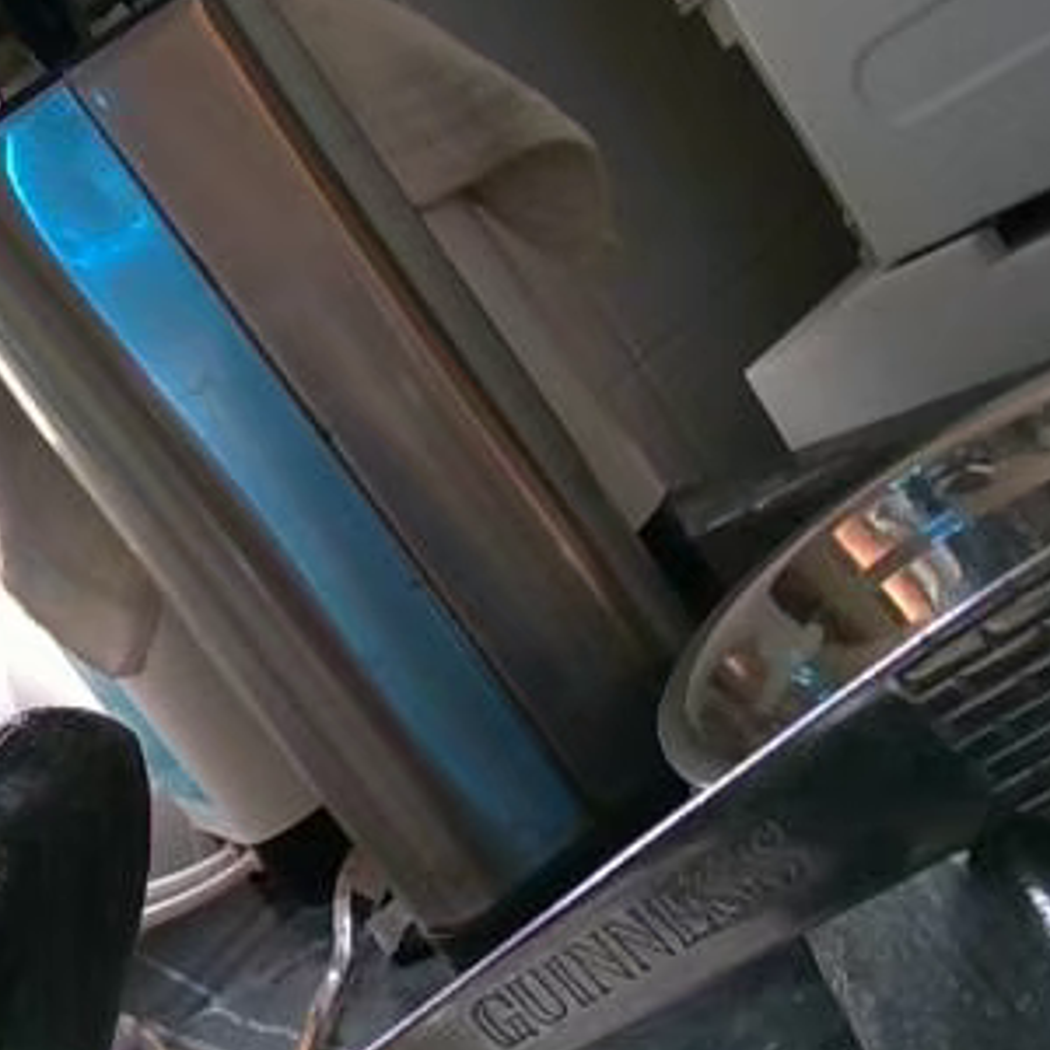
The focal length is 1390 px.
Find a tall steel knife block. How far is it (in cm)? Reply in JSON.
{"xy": [180, 253], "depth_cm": 32.9}
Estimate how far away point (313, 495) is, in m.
0.338
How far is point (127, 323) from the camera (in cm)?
32.9
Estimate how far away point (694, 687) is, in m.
0.282
